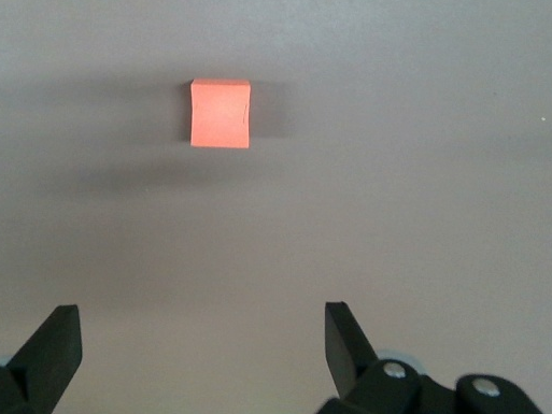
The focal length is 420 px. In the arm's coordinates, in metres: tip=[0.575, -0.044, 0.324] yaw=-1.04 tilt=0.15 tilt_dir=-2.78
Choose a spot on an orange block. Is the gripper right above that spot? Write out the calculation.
Orange block: pixel (220, 100)
Where the gripper would land: (224, 147)
Error right in the image ~ -0.003 m
Error up in the image ~ 0.047 m
Image right, in the arm's axes = (cos(yaw), sin(yaw)) = (cos(-1.04), sin(-1.04)) = (0.506, -0.862)
Image up, in the arm's axes = (-sin(yaw), cos(yaw)) = (0.862, 0.506)
Move = error right * image right + error up * image up = -0.003 * (0.506, -0.862) + 0.047 * (0.862, 0.506) = (0.039, 0.026) m
New position = tip + move = (0.575, -0.044) + (0.039, 0.026) = (0.614, -0.018) m
Distance to move = sqrt(0.039**2 + 0.026**2) = 0.047 m
Lined up (within 0.02 m)? 0.047 >= 0.02, so no
